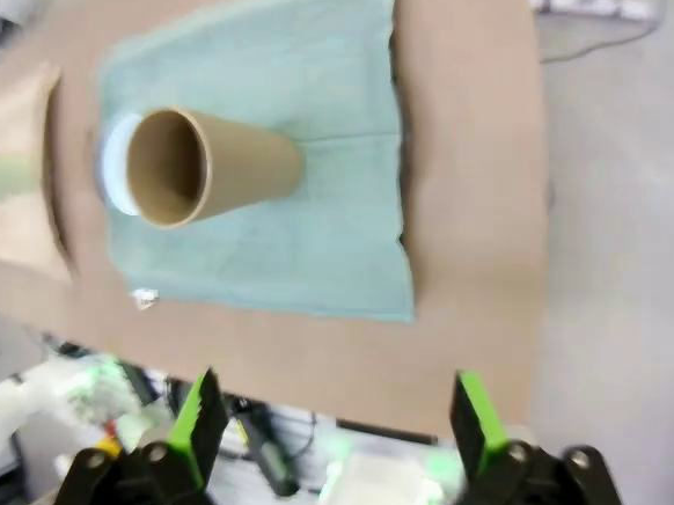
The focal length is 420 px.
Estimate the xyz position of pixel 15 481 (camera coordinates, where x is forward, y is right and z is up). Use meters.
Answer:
(3.393, -3.839, -2.709)

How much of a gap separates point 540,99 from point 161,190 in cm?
32.4

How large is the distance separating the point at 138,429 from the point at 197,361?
420 mm

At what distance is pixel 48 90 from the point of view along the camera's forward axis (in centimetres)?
53.5

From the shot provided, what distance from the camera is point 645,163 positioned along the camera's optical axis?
712mm

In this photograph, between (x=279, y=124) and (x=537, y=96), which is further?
(x=279, y=124)

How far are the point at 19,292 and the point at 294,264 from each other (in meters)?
0.685

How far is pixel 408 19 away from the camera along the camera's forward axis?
0.342m

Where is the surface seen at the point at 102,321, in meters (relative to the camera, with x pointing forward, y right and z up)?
(0.588, -0.371, -0.108)

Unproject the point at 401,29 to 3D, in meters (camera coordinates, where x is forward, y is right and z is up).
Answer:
(0.347, 0.059, 0.205)

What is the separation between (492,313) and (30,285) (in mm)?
804

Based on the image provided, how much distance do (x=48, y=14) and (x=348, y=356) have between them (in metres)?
0.741

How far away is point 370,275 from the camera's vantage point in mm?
392

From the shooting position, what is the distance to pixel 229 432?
2.369 feet

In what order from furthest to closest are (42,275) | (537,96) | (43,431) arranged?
(43,431) → (42,275) → (537,96)

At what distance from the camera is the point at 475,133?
342 mm

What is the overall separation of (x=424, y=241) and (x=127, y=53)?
0.434m

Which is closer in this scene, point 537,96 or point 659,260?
point 537,96

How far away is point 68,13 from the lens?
501 millimetres

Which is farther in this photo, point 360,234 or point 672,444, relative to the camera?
point 672,444

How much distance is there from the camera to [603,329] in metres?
0.809

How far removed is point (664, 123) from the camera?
681 millimetres

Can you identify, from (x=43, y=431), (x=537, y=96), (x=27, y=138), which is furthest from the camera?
(x=43, y=431)
